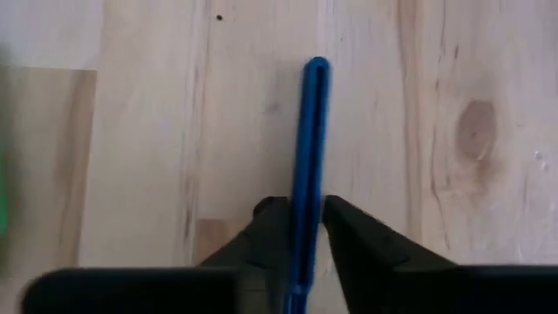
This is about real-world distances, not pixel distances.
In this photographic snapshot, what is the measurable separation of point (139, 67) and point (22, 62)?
0.036m

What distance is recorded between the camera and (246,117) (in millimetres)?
87

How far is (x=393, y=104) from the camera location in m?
0.092

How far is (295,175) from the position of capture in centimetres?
8.8

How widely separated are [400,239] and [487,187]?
0.046 m

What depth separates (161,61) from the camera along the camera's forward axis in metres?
0.090

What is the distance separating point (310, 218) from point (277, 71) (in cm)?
4.8

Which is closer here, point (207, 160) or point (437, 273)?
point (437, 273)

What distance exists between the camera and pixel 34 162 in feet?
0.286

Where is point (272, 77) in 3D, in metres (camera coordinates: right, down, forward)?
(-0.004, -0.025, 0.090)

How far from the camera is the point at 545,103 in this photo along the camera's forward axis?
94mm

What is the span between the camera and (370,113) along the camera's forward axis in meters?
0.092

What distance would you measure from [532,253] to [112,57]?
150 mm

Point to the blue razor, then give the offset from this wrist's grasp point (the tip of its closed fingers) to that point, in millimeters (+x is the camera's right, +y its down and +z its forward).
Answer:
[310, 157], offset (-3, -19, -22)

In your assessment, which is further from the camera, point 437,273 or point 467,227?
point 467,227

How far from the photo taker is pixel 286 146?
0.286ft

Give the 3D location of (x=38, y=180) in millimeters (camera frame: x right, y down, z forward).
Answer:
(-76, 7, 87)
